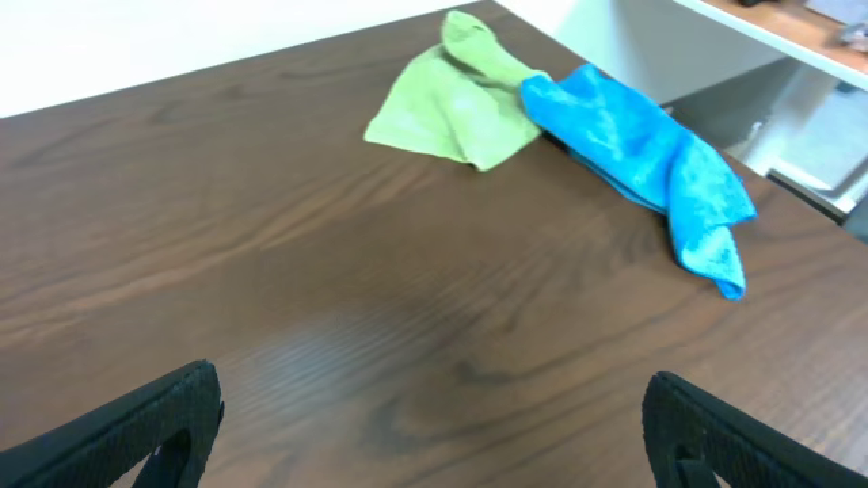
How far must you still advance to be level with the blue cloth at (648, 156) in millimetres? Answer: 352
Estimate depth: the lime-green cloth at (450, 115). Use millimetres. Answer: 495
Left or right: where is the blue cloth at (648, 156) relative to the jaws? Answer: right
In order to align with the lime-green cloth at (450, 115), should the arm translate left or right? Answer: right
